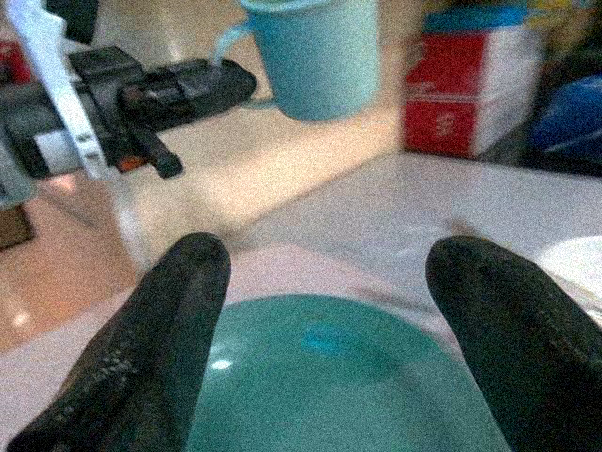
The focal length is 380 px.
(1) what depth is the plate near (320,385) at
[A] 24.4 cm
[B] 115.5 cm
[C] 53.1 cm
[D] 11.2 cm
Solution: [A]
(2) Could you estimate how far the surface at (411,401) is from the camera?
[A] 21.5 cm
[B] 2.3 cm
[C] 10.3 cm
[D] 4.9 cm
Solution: [A]
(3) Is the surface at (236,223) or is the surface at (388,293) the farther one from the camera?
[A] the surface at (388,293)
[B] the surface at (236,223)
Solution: [B]
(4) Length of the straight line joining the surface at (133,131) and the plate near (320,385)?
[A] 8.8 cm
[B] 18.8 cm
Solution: [B]
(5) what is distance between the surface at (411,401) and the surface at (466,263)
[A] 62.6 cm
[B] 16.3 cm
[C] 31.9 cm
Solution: [B]
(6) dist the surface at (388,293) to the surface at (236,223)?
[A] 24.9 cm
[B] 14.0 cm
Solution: [A]
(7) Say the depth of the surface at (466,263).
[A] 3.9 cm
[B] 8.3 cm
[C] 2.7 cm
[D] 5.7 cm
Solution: [B]
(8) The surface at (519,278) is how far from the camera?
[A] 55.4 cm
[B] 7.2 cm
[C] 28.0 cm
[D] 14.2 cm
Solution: [B]
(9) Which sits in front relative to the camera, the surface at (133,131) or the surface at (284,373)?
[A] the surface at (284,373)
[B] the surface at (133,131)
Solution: [B]
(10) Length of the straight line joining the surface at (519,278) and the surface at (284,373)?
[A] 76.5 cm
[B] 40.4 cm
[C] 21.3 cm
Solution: [C]
